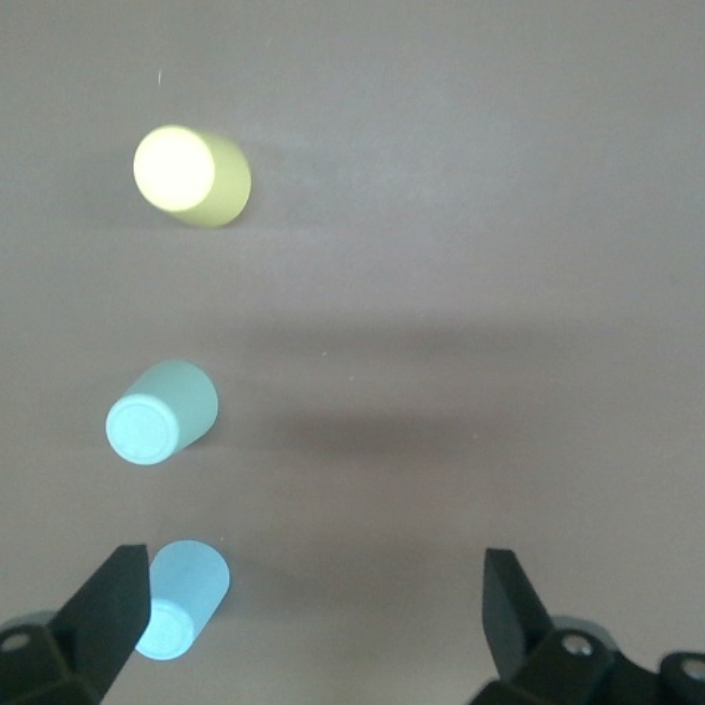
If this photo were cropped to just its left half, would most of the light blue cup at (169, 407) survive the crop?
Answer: Yes
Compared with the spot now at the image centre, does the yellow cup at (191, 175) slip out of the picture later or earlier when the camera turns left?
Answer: Later
